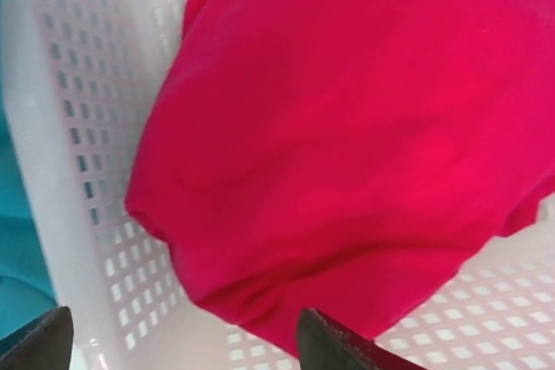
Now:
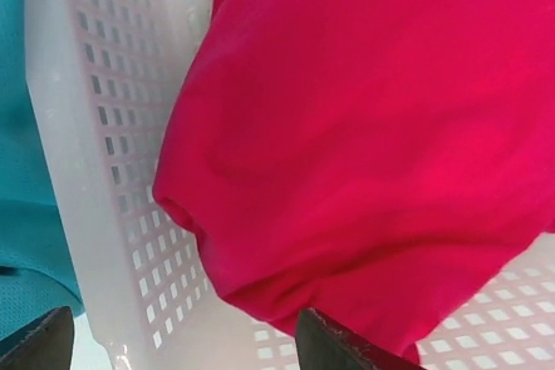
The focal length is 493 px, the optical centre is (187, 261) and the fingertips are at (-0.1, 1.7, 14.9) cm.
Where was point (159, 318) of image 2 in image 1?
[132, 322]
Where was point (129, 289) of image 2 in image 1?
[102, 294]
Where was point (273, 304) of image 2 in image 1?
[241, 307]
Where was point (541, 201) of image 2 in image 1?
[490, 207]
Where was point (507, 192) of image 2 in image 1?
[457, 199]
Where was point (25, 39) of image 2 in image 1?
[1, 70]
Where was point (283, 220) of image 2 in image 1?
[247, 228]
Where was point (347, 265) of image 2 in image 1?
[311, 270]
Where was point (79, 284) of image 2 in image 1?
[56, 290]
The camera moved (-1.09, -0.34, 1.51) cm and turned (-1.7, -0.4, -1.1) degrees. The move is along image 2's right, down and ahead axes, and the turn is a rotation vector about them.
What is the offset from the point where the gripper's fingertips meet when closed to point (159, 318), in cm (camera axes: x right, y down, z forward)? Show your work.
Match in image 1: (132, 322)
Lens distortion: small
Without the rotation = (132, 322) rotated by (1.7, 0.4, 1.1) degrees = (135, 306)
Parallax in x = 135 - 159 = -24 px
Pixels from centre = 135 - 187 = -52 px
Depth = (focal length * move right - pixels from centre * move ahead) / parallax = (493 * (-1.09) - (-52) * 1.51) / (-24) = (-537.37 - (-78.52)) / (-24) = -458.85 / (-24) = 19.1 cm
Right of the camera = (x - centre x) * depth / focal length = (159 - 187) * 19.1 / 493 = -1.1 cm
Down from the camera = (y - centre y) * depth / focal length = (318 - 261) * 19.1 / 493 = 2.2 cm
Offset = (right, down, depth) - fingertips = (-1.1, 2.2, 19.1) - (-0.1, 1.7, 14.9) = (-1.0, 0.5, 4.2) cm
Is that point where the fingertips would close? no
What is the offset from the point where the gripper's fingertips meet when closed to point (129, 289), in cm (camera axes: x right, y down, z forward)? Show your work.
Match in image 1: (102, 294)
Lens distortion: small
Without the rotation = (102, 294) rotated by (1.7, 0.4, 1.1) degrees = (105, 278)
Parallax in x = 105 - 129 = -24 px
Pixels from centre = 105 - 187 = -82 px
Depth = (focal length * move right - pixels from centre * move ahead) / parallax = (493 * (-1.09) - (-82) * 1.51) / (-24) = (-537.37 - (-123.82)) / (-24) = -413.55 / (-24) = 17.2 cm
Right of the camera = (x - centre x) * depth / focal length = (129 - 187) * 17.2 / 493 = -2.0 cm
Down from the camera = (y - centre y) * depth / focal length = (289 - 261) * 17.2 / 493 = 1.0 cm
Offset = (right, down, depth) - fingertips = (-2.0, 1.0, 17.2) - (-0.1, 1.7, 14.9) = (-1.9, -0.7, 2.3) cm
Is that point where the fingertips would close? no
